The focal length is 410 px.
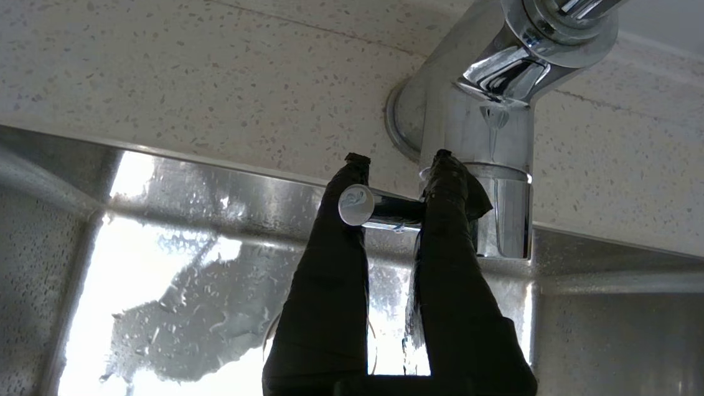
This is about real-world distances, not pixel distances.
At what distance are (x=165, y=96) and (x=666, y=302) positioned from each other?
40.3 cm

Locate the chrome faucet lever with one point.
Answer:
(387, 210)

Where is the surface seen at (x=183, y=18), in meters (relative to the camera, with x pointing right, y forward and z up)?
(-0.083, 0.198, 0.088)

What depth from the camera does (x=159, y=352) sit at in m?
0.355

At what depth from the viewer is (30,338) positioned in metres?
0.278

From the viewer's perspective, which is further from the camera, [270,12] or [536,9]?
[270,12]

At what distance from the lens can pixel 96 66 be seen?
18.8 centimetres

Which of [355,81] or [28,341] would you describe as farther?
[28,341]

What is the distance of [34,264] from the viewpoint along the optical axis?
26.9 centimetres

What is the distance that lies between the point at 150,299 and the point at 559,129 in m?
0.350

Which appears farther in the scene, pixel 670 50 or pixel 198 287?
pixel 198 287

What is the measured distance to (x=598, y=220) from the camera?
0.228m

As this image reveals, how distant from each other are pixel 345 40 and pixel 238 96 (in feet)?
0.206

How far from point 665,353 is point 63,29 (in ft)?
1.539

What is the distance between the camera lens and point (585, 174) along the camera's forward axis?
0.227m

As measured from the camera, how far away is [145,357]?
1.157 feet

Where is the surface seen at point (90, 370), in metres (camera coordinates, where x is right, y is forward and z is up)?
(-0.226, 0.339, -0.149)

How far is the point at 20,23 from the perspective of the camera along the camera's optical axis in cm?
18.3
